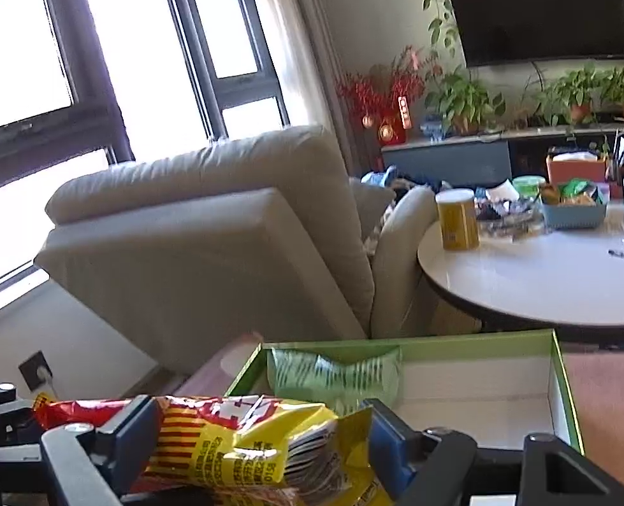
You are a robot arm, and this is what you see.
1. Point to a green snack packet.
(x=336, y=377)
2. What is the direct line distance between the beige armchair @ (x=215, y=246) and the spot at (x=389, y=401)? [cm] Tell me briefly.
Roughly 34.7 centimeters in a straight line.
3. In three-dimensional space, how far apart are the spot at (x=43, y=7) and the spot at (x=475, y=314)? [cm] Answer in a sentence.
The distance is about 153.5 centimeters.
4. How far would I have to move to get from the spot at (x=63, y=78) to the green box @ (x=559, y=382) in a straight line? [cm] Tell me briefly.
Straight line: 155.6 centimeters.
